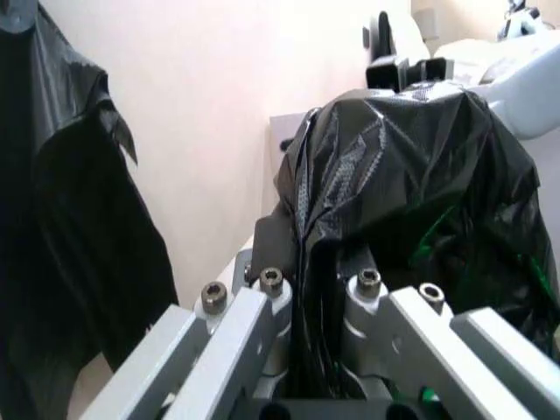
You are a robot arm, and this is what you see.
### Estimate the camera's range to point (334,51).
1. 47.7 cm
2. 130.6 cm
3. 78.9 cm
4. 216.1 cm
2.

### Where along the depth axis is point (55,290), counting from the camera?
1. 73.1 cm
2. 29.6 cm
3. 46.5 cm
2.

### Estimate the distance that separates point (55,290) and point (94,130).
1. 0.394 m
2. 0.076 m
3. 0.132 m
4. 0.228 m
3.

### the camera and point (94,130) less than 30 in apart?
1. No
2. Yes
2.

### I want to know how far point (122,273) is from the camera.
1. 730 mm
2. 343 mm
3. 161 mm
2.

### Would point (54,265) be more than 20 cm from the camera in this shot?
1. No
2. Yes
2.

